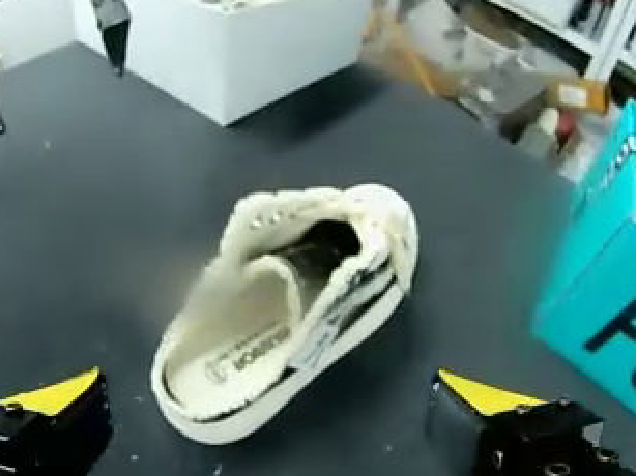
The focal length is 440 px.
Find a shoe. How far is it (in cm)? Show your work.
Position in the image: (288, 307)
Opposite edges: (221, 233), (332, 364)
Size in pixels = √((332 − 221)² + (364 − 233)²) = 172 px
Physical size ≈ 11.5 cm
Distance from the camera = focal length × physical size ÷ size in pixels = 440 × 11.5 ÷ 172 = 29.4 cm
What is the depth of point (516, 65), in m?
1.760
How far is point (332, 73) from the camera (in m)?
0.610
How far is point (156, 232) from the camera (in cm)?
38.1
